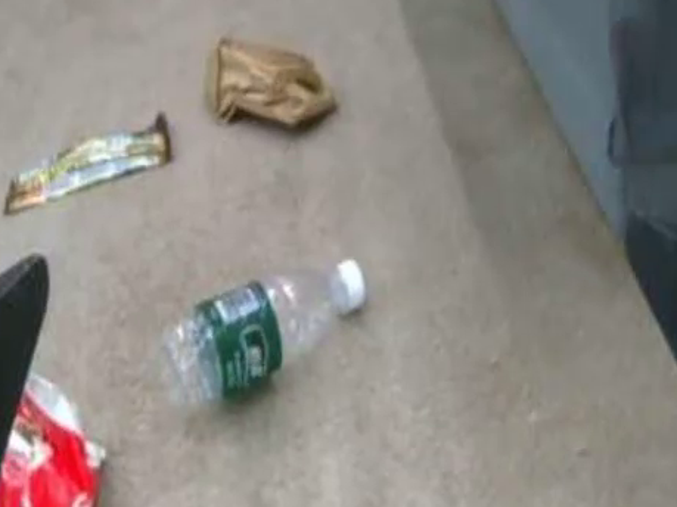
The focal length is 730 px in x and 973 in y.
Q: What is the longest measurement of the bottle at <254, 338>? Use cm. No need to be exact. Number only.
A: 18
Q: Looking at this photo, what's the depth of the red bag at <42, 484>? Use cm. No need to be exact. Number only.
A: 52
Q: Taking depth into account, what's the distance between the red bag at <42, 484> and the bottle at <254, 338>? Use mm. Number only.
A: 173
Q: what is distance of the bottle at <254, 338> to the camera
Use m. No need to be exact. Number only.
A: 0.57
